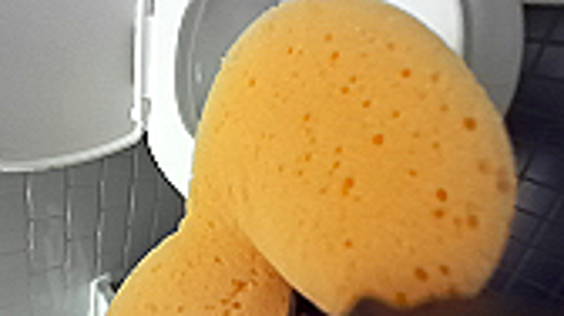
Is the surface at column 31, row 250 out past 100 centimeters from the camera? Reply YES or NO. NO
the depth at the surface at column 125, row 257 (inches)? 36.6 inches
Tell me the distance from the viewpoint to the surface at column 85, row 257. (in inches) 32.9 inches
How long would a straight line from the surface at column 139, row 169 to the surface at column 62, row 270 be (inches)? 13.4 inches
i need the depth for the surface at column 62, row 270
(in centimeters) 80.1 centimeters
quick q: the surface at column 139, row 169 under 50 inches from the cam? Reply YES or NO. YES
